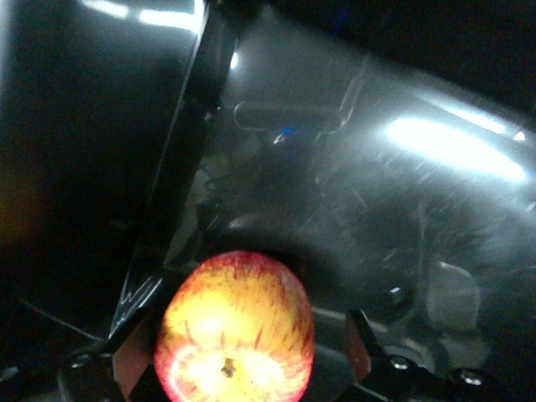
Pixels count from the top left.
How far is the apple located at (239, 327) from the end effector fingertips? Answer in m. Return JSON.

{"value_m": 0.037}

